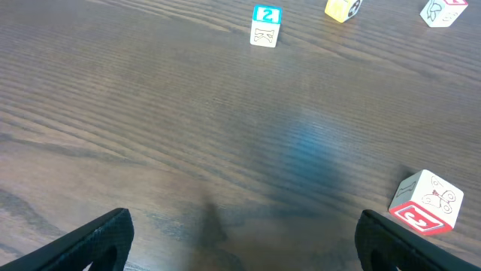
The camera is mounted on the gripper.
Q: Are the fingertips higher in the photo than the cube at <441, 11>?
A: No.
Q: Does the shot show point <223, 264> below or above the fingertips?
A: Below.
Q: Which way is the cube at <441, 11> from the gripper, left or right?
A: Right.
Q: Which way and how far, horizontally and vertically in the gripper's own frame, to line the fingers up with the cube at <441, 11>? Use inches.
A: 9.7 in to the right / 3.1 in up.
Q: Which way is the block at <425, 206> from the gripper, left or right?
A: Right.
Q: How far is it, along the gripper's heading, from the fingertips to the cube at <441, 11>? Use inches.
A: About 10.5 in.
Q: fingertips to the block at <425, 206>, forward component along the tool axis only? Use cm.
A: About 5.5 cm.
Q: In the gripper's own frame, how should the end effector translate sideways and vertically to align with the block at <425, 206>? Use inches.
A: 4.9 in to the right / 1.7 in down.
